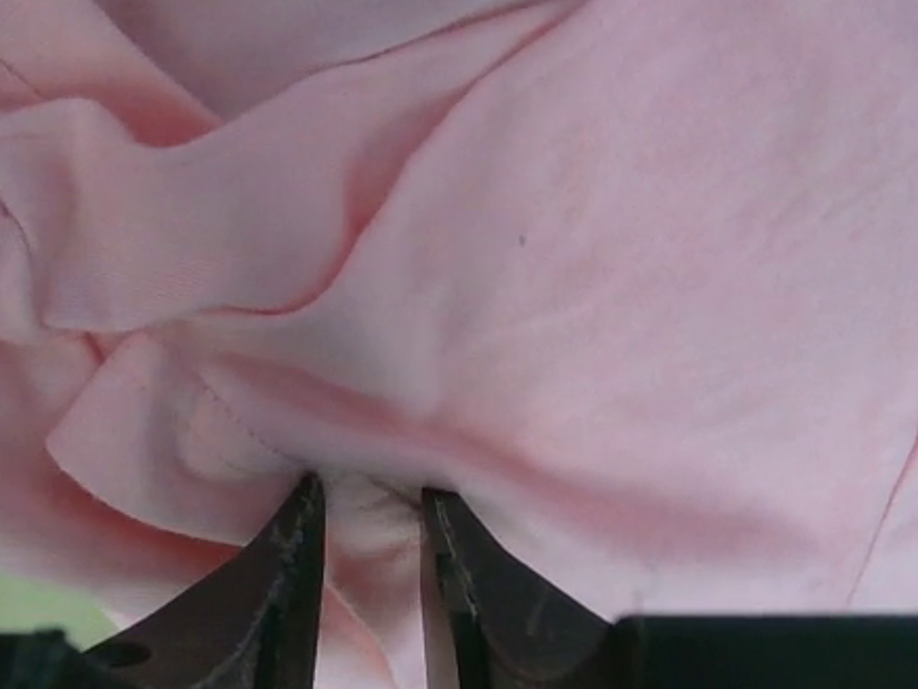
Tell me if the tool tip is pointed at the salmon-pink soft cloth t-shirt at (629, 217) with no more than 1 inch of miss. Nope
